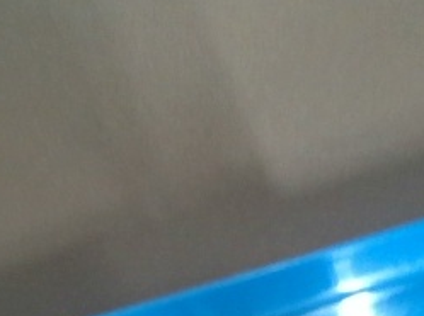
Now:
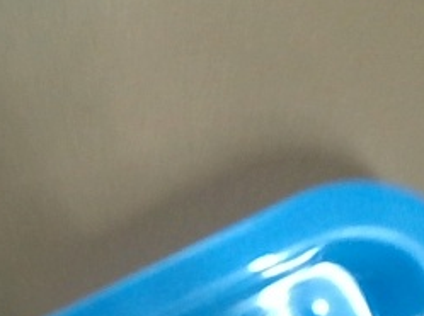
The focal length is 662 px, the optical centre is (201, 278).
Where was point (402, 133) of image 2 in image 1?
out of view
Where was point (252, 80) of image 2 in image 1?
out of view
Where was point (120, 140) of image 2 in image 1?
[308, 117]
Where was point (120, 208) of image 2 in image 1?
[296, 181]
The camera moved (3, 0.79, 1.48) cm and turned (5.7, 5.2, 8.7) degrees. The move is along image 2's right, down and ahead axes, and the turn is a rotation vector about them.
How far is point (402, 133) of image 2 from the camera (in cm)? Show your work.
Same point in image 1: out of view, so can't triangulate
Estimated depth: about 19.2 cm
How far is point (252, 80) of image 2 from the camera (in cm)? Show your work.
Same point in image 1: out of view, so can't triangulate
Estimated depth: about 18.5 cm
